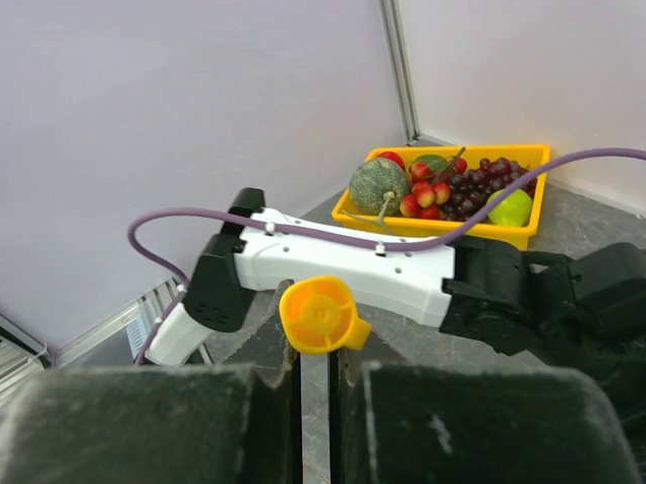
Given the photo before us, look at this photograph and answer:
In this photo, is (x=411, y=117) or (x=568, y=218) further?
(x=411, y=117)

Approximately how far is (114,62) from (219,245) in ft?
1.749

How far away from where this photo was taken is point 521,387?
39mm

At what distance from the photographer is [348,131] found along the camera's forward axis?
3.244 feet

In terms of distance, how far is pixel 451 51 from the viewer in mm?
825

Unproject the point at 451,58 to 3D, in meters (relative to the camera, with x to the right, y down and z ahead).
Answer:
(0.271, -0.388, 0.836)

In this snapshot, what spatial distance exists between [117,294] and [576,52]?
0.976m

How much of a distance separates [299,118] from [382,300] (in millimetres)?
674

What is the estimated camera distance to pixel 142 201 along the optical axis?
806mm

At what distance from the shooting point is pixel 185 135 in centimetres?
79.3

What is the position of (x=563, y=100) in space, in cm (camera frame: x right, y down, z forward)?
(41.4, -24.5, 68.0)

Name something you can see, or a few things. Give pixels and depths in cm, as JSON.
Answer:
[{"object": "marker", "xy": [321, 316], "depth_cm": 9.1}]

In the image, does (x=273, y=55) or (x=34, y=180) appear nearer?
(x=34, y=180)

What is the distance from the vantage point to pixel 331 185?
1036 millimetres

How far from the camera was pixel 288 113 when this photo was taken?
2.905ft

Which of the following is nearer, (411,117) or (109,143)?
(109,143)

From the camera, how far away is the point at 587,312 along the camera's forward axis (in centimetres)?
28.8

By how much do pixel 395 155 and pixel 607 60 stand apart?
404 mm
